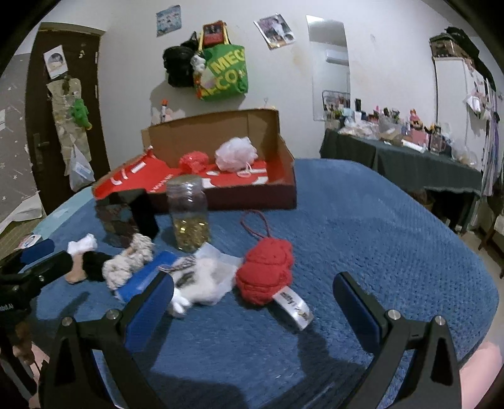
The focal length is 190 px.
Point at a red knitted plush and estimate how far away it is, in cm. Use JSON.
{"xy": [265, 273], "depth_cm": 13.8}
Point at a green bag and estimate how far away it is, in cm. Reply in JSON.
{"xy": [223, 78], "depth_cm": 92.5}
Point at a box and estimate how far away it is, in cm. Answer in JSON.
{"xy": [172, 139], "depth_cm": 45.8}
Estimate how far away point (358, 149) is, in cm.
77.8
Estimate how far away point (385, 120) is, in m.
0.871
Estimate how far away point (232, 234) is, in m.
0.228
